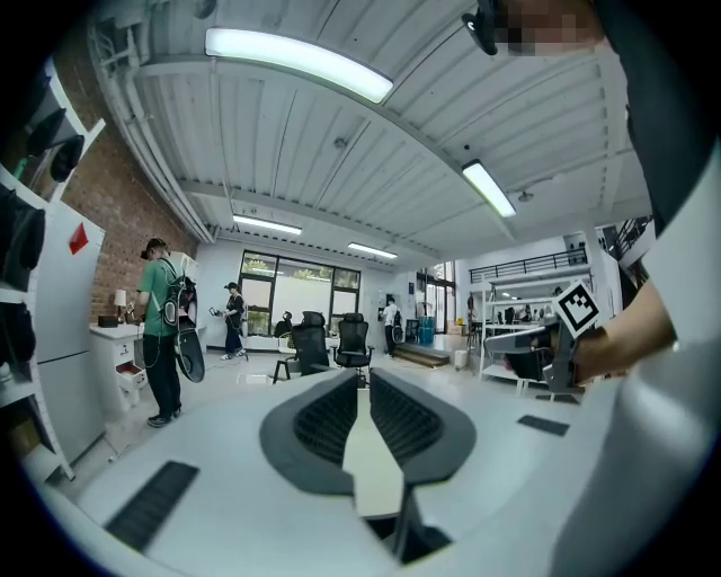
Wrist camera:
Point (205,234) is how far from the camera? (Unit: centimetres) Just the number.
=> 259.1
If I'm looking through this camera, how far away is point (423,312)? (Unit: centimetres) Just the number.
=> 418.6
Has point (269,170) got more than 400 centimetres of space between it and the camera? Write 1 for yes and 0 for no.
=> 0
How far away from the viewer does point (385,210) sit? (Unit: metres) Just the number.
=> 2.539
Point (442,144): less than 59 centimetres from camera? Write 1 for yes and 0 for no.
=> 0
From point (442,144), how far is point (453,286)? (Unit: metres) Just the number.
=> 3.568
